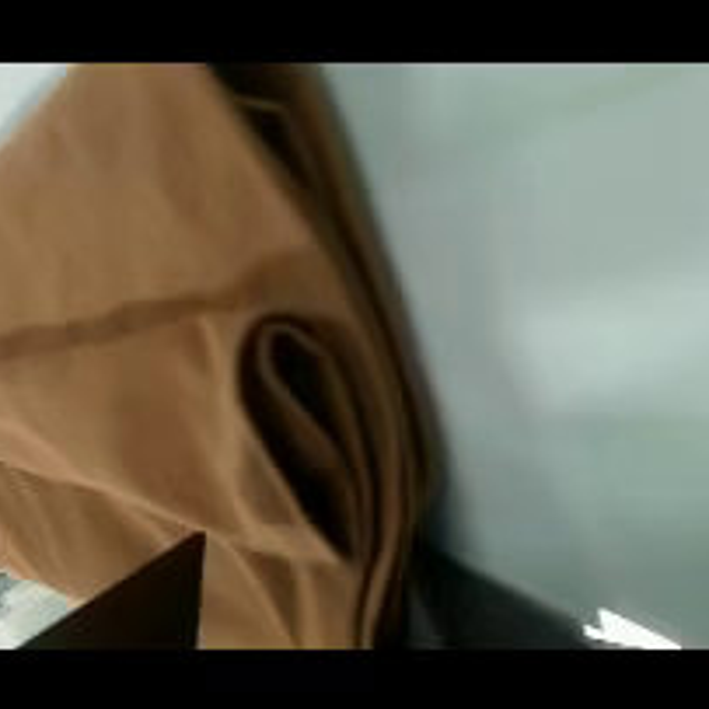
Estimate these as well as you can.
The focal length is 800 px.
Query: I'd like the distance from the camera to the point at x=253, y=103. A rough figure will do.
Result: approx. 0.16 metres
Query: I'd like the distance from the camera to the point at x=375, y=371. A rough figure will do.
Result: approx. 0.16 metres
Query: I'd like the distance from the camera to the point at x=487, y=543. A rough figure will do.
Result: approx. 0.16 metres
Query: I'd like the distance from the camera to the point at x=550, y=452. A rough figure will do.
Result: approx. 0.14 metres
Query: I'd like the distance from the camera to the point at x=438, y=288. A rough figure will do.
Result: approx. 0.15 metres
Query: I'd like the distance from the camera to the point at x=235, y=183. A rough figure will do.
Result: approx. 0.17 metres
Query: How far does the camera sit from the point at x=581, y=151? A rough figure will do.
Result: approx. 0.12 metres
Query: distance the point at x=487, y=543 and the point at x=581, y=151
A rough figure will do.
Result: approx. 0.08 metres
